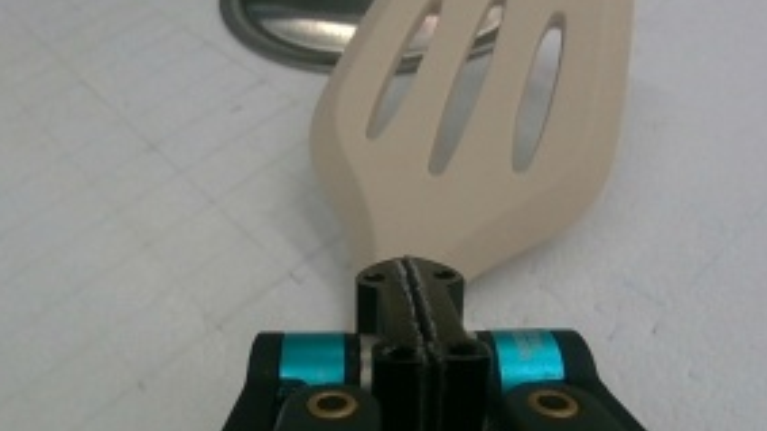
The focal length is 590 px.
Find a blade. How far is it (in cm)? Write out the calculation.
Location: (472, 128)
Opposite edges: (313, 121), (619, 121)
Apparent span = 619 - 313 = 306 px
True span: about 7.8 cm
Distance = focal length * true span / apparent span = 590 * 7.8 / 306 = 15.0 cm
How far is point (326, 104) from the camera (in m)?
0.161
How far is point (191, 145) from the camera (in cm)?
19.9
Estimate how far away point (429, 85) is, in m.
0.151
